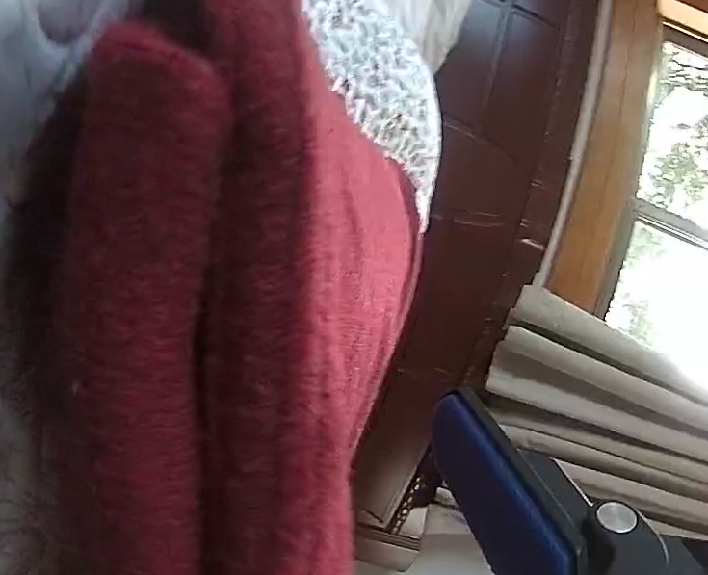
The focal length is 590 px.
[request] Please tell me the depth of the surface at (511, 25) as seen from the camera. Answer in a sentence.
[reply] In camera coordinates, the surface at (511, 25) has a depth of 1.290 meters.
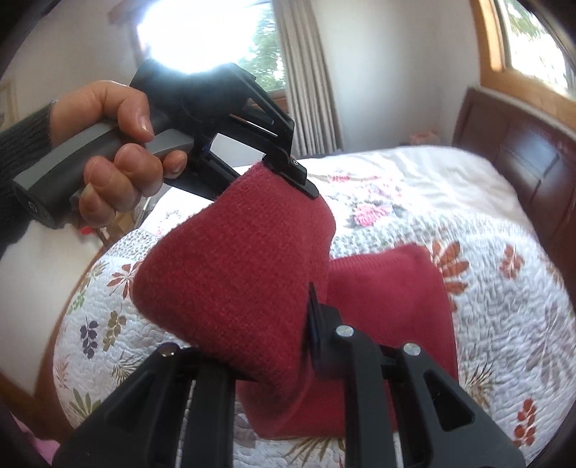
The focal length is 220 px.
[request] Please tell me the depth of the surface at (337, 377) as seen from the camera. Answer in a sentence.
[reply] In camera coordinates, the surface at (337, 377) has a depth of 0.070 meters.
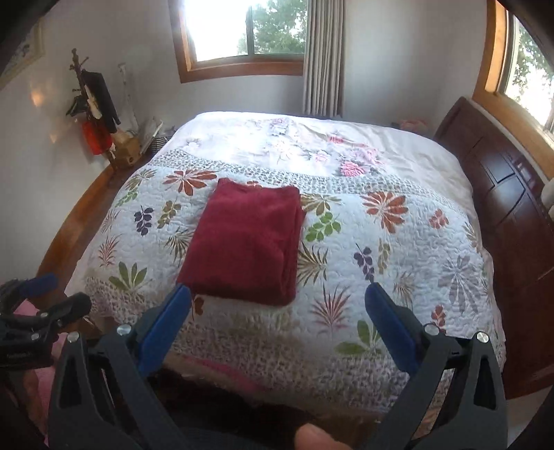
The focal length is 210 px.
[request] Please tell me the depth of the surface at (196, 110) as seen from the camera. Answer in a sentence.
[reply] In camera coordinates, the surface at (196, 110) has a depth of 2.005 meters.
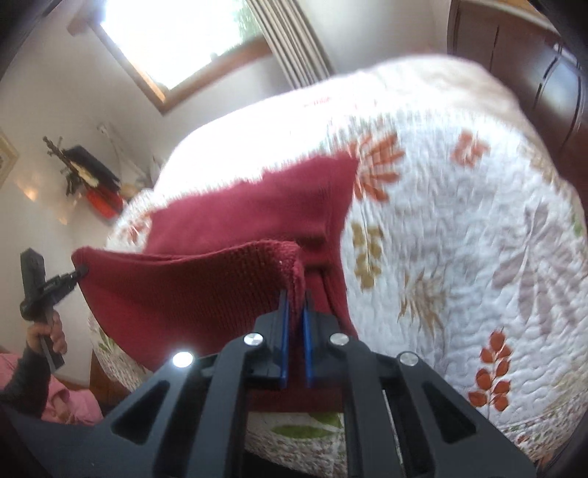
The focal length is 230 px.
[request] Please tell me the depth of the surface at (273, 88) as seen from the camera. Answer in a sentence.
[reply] In camera coordinates, the surface at (273, 88) has a depth of 1.583 meters.
